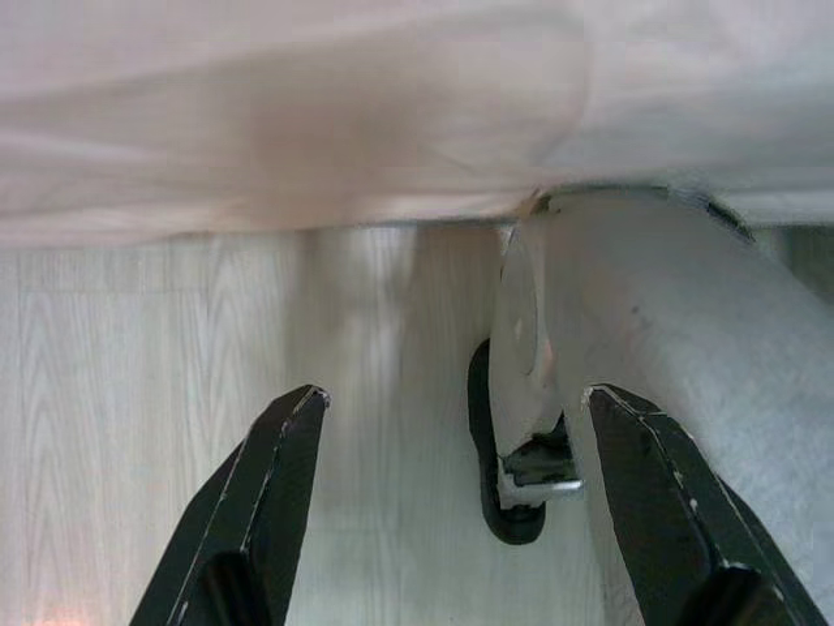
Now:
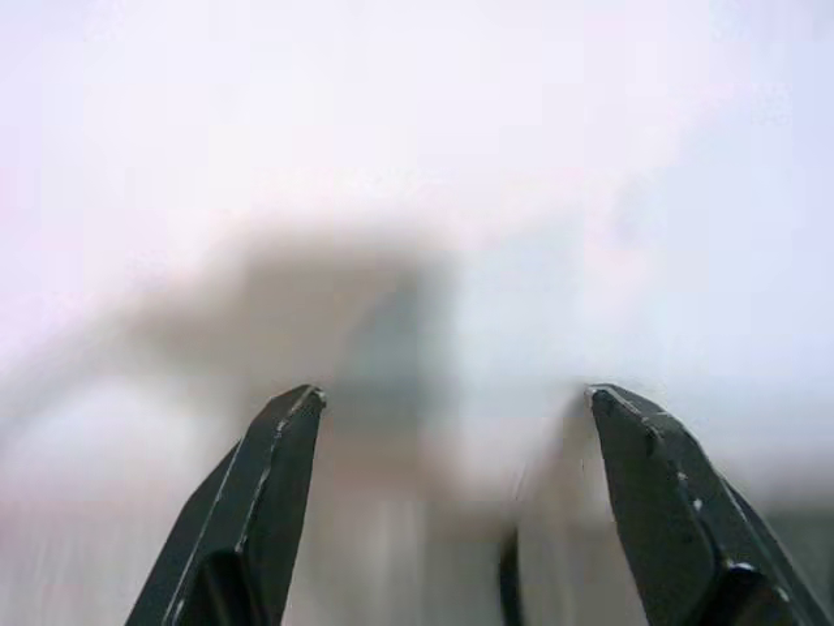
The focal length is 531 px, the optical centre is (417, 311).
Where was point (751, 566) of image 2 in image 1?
on the gripper
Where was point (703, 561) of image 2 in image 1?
on the gripper
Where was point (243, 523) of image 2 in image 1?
on the gripper
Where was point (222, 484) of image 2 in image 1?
on the gripper
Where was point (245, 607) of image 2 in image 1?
on the gripper
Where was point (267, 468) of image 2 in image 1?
on the gripper
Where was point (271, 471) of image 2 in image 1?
on the gripper
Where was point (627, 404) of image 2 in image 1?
on the gripper
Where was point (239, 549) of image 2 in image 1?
on the gripper
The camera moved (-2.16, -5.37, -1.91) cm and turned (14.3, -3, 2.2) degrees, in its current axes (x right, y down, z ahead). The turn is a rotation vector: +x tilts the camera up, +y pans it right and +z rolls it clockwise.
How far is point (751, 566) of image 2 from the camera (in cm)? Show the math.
In image 1: it moves with the camera, so can't triangulate
Depth ≈ 6.5 cm
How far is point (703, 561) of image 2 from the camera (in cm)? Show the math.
In image 1: it moves with the camera, so can't triangulate
Depth ≈ 7.0 cm
